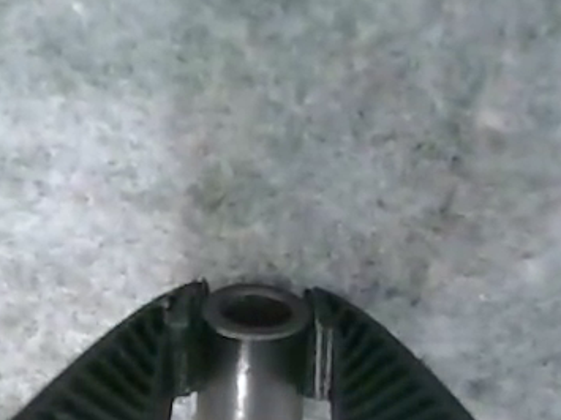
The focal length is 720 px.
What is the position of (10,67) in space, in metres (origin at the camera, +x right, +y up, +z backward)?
(-0.043, 0.023, -0.114)

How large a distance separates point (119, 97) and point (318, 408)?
68 millimetres

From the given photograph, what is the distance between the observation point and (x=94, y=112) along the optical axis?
0.382 feet

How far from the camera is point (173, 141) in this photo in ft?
0.385

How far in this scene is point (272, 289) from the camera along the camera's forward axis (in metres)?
0.124

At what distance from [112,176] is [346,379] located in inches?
2.02

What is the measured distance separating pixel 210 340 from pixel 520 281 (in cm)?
5.4

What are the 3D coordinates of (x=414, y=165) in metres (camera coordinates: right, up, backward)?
(0.022, 0.007, -0.116)

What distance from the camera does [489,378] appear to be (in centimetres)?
13.3

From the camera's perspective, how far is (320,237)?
123 mm

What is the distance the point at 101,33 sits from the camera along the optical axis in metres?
0.111

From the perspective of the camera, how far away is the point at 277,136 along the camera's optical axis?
116mm

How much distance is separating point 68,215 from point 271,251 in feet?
0.117

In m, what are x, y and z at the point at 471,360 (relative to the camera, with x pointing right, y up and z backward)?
(0.035, -0.027, -0.131)

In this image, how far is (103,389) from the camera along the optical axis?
3.94 inches

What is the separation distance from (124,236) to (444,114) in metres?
0.058

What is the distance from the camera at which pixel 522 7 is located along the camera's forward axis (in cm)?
10.5

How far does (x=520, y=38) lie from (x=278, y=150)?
0.134 feet
